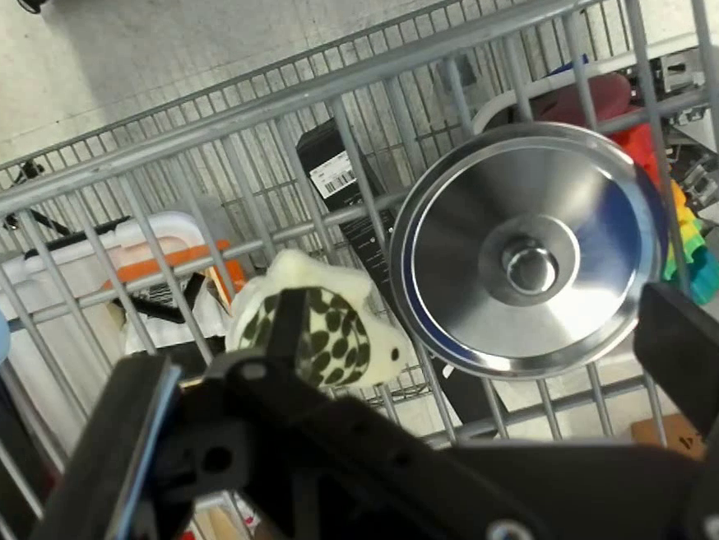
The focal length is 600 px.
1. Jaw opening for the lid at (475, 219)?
~3.5 in
